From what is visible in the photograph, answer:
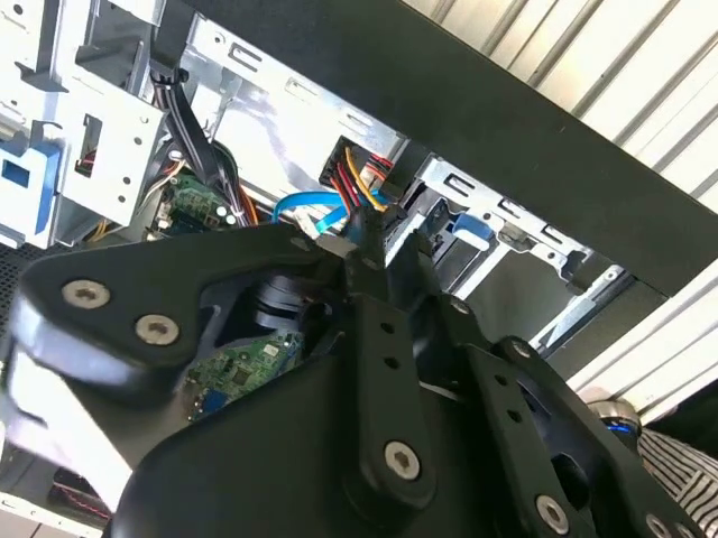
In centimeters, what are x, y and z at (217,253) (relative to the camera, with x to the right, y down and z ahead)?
(-3.1, -0.3, 9.7)

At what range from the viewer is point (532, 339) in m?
0.214

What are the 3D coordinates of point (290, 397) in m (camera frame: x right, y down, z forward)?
(-0.012, 0.023, 0.076)

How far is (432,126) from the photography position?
0.157m

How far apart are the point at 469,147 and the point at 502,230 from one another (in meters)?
0.057

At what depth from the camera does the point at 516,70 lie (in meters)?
0.302

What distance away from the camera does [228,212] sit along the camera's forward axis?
0.358 m

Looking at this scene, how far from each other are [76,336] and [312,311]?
0.202ft

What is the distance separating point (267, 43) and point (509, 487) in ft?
0.476

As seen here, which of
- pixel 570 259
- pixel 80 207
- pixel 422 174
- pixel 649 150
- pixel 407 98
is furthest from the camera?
pixel 649 150

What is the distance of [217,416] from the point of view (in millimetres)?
68

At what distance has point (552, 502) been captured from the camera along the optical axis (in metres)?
0.071

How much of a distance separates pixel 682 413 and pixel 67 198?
840 mm

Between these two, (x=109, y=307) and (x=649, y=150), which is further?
(x=649, y=150)

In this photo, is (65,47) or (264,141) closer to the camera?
(65,47)

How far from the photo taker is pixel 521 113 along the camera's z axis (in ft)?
0.498

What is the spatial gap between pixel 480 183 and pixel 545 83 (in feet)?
0.605

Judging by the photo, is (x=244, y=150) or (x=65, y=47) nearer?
(x=65, y=47)

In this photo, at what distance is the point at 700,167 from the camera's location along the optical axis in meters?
0.326

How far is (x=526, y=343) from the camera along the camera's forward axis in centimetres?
12.8

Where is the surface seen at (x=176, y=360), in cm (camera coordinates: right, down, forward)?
(-2.8, 1.5, 6.9)

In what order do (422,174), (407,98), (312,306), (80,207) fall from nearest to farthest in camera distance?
(312,306) → (407,98) → (422,174) → (80,207)

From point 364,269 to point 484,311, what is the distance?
0.212 m
